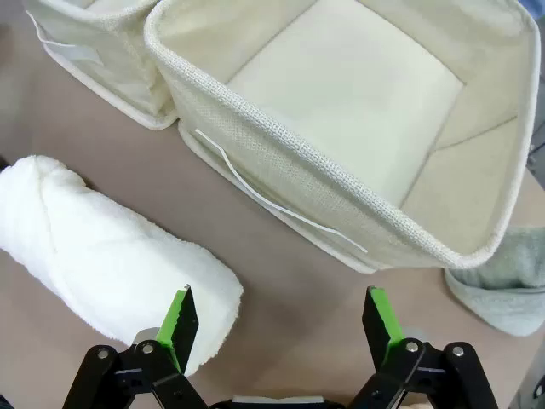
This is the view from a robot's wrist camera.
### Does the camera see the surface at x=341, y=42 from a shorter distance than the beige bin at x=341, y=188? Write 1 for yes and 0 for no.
0

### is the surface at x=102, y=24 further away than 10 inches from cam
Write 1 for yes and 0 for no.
0

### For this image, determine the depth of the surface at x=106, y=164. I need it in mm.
Around 247 millimeters

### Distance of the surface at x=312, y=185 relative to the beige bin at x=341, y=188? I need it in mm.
Around 19 millimeters

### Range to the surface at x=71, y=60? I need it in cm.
Around 22.4 centimeters

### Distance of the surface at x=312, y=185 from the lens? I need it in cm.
Around 14.5 centimeters

